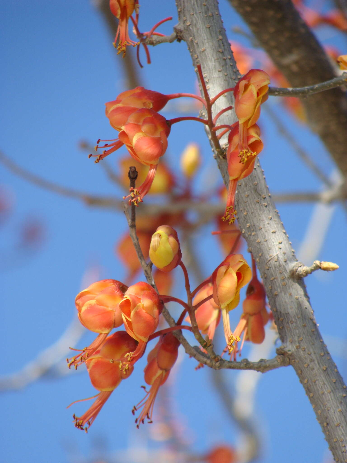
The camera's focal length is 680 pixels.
Prompt: Say the depth of the flowering branch at column 178, row 335. I need it in centimeters. Return JSON.
Response: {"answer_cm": 30.8}

Prompt: Guess how far the clustered buds at column 245, row 133 is from the lens. I need it in centimeters. Return JSON.
Response: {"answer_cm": 28.1}

Prompt: Along the viewing direction, how far away is the flower cluster at column 146, row 322, in centimeters? Return JSON.
Response: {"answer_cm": 27.7}

Prompt: Quick one: depth of the surface at column 258, row 186, in centimeters? Return JSON.
Response: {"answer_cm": 32.8}

Prompt: At what distance from the camera does the surface at column 118, row 118 appear, in centimeters? Return JSON.
Response: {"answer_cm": 29.5}

